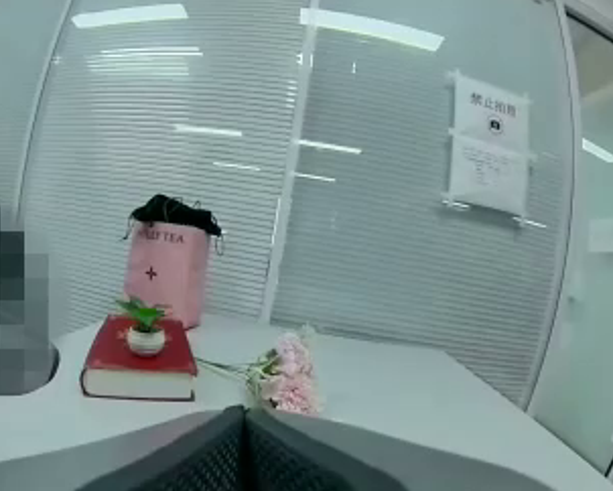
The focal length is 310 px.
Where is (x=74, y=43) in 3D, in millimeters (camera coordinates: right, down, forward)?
(-958, -907, 950)

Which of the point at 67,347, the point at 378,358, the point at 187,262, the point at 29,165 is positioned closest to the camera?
the point at 67,347

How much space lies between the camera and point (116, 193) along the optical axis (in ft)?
3.168

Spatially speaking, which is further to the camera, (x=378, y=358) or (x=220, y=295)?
(x=220, y=295)

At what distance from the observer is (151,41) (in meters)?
0.973

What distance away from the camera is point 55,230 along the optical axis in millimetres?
948

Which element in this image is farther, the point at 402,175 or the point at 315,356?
the point at 402,175

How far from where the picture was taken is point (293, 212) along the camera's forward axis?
3.325 feet

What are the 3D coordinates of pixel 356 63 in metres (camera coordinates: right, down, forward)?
(0.196, -0.648, 1.030)

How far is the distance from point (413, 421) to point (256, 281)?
642 mm

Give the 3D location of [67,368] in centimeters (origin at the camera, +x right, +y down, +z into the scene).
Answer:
(-39.2, 20.9, 39.1)

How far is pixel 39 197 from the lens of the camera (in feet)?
3.091

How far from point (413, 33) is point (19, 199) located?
172.3cm

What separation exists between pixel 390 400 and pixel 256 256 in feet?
1.980

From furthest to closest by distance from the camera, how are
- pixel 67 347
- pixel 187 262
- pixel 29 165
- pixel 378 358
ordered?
pixel 29 165 > pixel 378 358 > pixel 187 262 > pixel 67 347

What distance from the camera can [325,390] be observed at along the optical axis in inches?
22.55

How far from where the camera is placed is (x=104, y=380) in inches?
13.99

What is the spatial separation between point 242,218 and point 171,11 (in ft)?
2.981

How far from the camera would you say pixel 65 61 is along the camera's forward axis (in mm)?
948

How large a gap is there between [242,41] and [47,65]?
34.74 inches

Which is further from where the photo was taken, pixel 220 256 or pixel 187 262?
pixel 220 256

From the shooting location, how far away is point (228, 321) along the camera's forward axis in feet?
2.989

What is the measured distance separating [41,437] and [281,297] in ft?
2.656
